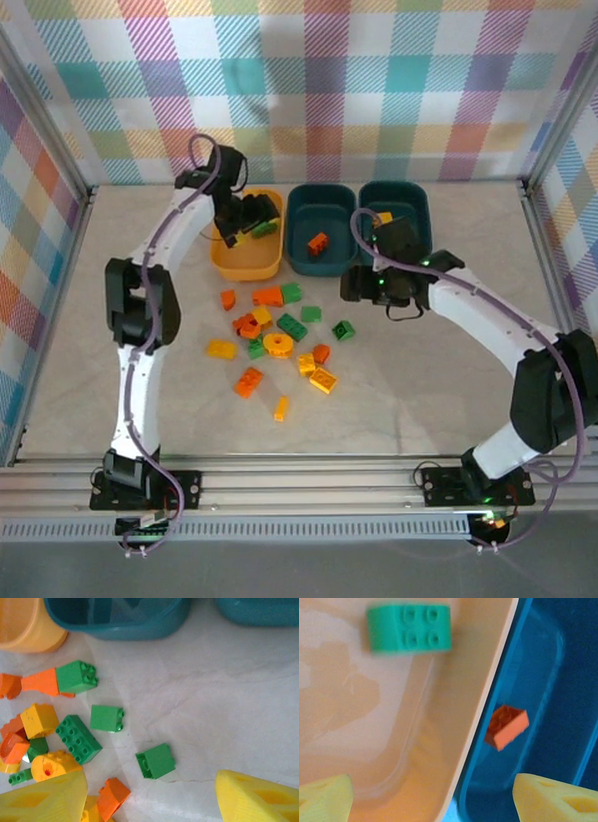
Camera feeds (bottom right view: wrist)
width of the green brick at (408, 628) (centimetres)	3.0
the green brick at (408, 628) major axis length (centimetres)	5.8
